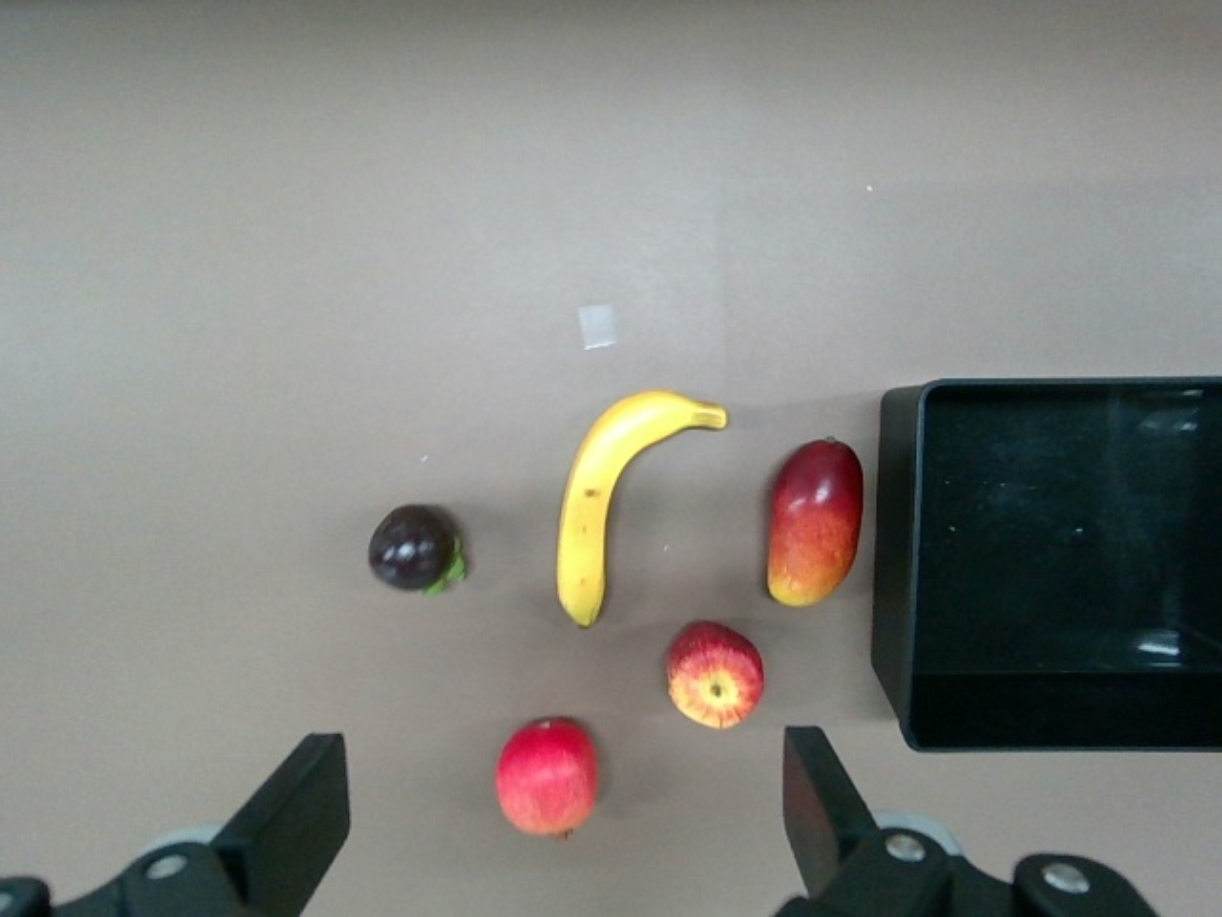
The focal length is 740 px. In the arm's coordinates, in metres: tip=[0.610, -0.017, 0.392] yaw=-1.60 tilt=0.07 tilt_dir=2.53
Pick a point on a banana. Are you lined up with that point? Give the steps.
Banana: pixel (589, 497)
Spot straight below the gripper: (623, 472)
Error right in the picture ~ -0.024 m
Error up in the picture ~ -0.012 m
Picture right, in the arm's axes = (cos(yaw), sin(yaw)) = (cos(-1.60), sin(-1.60)) = (-0.029, -1.000)
Picture up, in the arm's axes = (-sin(yaw), cos(yaw)) = (1.000, -0.029)
Move = error right * picture right + error up * picture up = -0.024 * (-0.029, -1.000) + (-0.012) * (1.000, -0.029) = (-0.011, 0.024) m
New position = tip + move = (0.610, -0.017) + (-0.011, 0.024) = (0.599, 0.007) m
Length of the move = sqrt((-0.011)**2 + 0.024**2) = 0.026 m
Lined up (within 0.02 m)? 0.026 >= 0.02, so no
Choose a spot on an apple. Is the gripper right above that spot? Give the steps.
Apple: pixel (718, 675)
Spot straight below the gripper: (623, 472)
Error right in the picture ~ 0.065 m
Error up in the picture ~ -0.133 m
Picture right, in the arm's axes = (cos(yaw), sin(yaw)) = (cos(-1.60), sin(-1.60)) = (-0.029, -1.000)
Picture up, in the arm's axes = (-sin(yaw), cos(yaw)) = (1.000, -0.029)
Move = error right * picture right + error up * picture up = 0.065 * (-0.029, -1.000) + (-0.133) * (1.000, -0.029) = (-0.135, -0.061) m
New position = tip + move = (0.610, -0.017) + (-0.135, -0.061) = (0.475, -0.078) m
Length of the move = sqrt((-0.135)**2 + (-0.061)**2) = 0.148 m
Lined up (within 0.02 m)? 0.148 >= 0.02, so no
